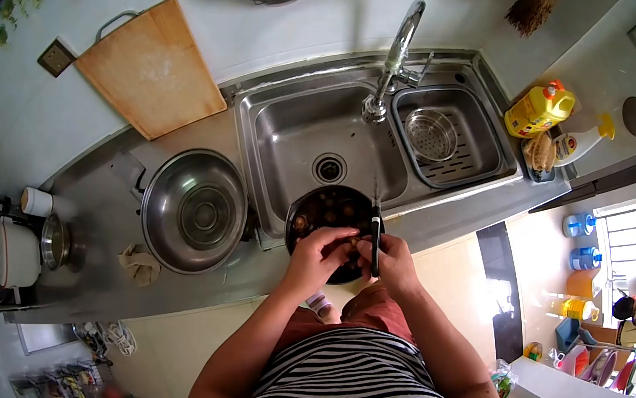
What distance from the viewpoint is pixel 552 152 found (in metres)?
0.538

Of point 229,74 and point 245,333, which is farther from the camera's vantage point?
point 229,74

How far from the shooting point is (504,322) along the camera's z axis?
1.175 m

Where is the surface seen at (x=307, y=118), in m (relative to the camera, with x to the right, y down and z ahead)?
(-0.035, -0.264, 0.826)

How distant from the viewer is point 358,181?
2.629 ft

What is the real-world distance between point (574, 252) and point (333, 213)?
7.231 feet

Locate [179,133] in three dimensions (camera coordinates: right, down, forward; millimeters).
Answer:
(-394, -191, 645)

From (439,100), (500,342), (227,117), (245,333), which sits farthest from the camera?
(500,342)

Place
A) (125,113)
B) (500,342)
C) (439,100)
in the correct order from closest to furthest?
(125,113) → (439,100) → (500,342)

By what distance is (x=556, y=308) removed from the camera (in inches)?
50.17

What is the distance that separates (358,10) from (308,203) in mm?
461

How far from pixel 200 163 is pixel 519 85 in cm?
98.6

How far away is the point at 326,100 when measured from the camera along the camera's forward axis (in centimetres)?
71.9

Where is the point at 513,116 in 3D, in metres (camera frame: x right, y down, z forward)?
(0.569, -0.259, 0.576)

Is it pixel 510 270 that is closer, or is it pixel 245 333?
pixel 245 333

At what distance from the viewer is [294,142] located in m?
0.816

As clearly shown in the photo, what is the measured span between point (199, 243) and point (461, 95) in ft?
3.030

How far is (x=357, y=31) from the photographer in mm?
539

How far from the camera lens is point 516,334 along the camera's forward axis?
1.156 meters

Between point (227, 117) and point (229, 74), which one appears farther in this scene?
point (227, 117)

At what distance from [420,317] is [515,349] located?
164.5 cm

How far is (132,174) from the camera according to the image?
59.1 cm

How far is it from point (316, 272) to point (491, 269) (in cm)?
141.2
